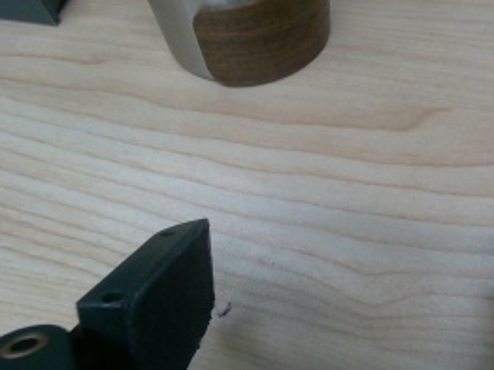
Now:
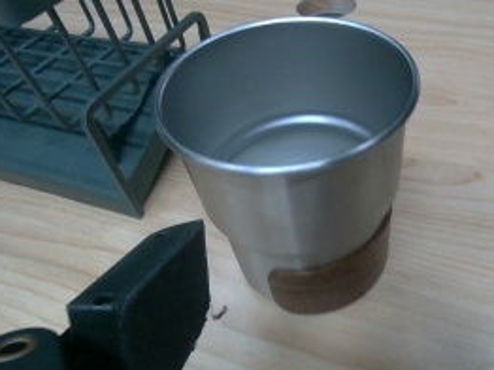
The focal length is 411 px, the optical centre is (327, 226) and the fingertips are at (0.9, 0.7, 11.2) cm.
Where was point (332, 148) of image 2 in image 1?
out of view
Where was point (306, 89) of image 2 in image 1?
out of view
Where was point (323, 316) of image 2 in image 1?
[262, 88]
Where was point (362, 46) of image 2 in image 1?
out of view
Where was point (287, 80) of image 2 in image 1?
out of view
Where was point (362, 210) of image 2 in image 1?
out of view
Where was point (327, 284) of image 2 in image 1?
[259, 28]
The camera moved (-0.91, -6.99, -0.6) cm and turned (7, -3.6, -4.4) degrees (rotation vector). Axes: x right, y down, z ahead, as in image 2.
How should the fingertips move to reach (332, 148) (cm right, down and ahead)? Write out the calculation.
Same point in image 1: out of view, so can't triangulate
Estimated depth ~ 15.9 cm
Right of the camera = (x - centre x) * depth / focal length = (332 - 327) * 15.9 / 411 = 0.2 cm
Down from the camera = (y - centre y) * depth / focal length = (148 - 226) * 15.9 / 411 = -3.0 cm
Offset = (right, down, depth) - fingertips = (0.2, -3.0, 15.9) - (0.9, 0.7, 11.2) = (-0.7, -3.7, 4.7) cm
Between the fingers? no
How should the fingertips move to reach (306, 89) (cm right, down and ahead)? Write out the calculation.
Same point in image 1: out of view, so can't triangulate
Estimated depth ~ 16.0 cm
Right of the camera = (x - centre x) * depth / focal length = (306 - 327) * 16.0 / 411 = -0.8 cm
Down from the camera = (y - centre y) * depth / focal length = (89 - 226) * 16.0 / 411 = -5.3 cm
Offset = (right, down, depth) - fingertips = (-0.8, -5.3, 16.0) - (0.9, 0.7, 11.2) = (-1.7, -6.0, 4.8) cm
Between the fingers? no
